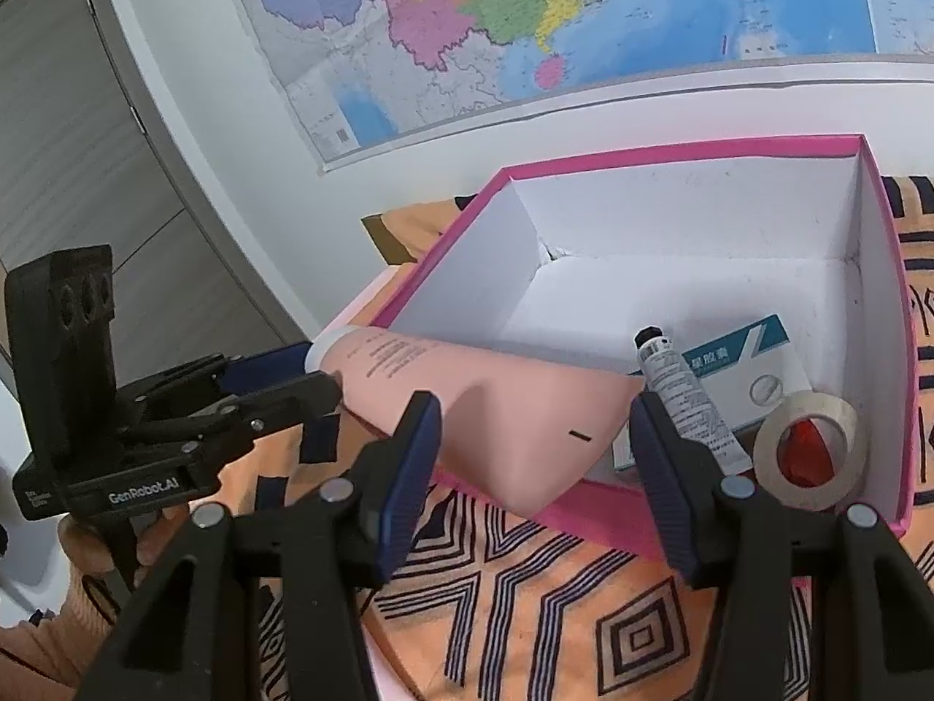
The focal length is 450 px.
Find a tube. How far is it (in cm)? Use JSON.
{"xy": [527, 425], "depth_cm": 12.4}
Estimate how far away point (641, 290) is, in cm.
35.4
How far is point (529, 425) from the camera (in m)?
0.124
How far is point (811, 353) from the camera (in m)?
0.244
